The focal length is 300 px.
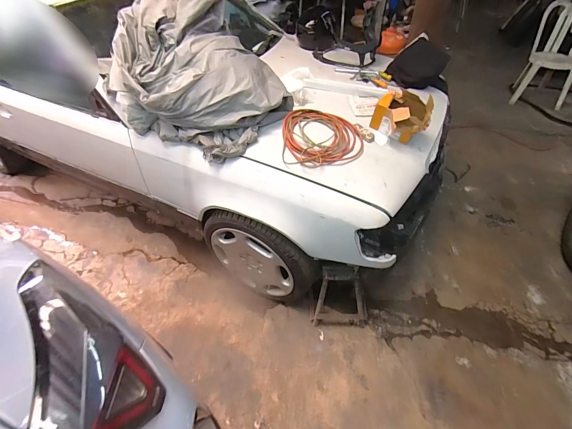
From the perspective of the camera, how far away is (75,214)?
2.32m

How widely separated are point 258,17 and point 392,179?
1793mm

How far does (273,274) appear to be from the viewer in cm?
153.8

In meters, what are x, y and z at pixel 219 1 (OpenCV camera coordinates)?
(-0.279, -0.892, 1.241)

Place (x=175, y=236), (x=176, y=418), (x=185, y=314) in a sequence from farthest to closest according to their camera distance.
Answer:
(x=175, y=236) > (x=185, y=314) > (x=176, y=418)

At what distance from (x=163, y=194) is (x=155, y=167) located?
0.15 m

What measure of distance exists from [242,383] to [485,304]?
1.42 meters

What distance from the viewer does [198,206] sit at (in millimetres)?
1461

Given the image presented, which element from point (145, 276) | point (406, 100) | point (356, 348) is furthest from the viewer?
point (145, 276)

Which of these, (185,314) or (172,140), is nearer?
(172,140)

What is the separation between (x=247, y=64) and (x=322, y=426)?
1.59 m

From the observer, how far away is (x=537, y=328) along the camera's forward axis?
1598 millimetres

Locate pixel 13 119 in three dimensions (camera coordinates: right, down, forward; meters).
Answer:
(-1.772, -0.619, 1.930)

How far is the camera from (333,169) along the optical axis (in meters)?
1.22

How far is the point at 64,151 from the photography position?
1751 millimetres

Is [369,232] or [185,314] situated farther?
[185,314]

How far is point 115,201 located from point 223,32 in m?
1.69

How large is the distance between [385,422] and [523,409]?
63.2 centimetres

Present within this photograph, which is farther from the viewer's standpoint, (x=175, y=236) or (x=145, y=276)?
(x=175, y=236)

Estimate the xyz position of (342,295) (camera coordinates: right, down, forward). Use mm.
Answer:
(317, 456, 1670)

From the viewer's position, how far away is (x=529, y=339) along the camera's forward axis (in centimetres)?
155.7

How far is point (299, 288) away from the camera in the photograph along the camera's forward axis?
144.6 cm

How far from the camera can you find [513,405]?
133.9 centimetres
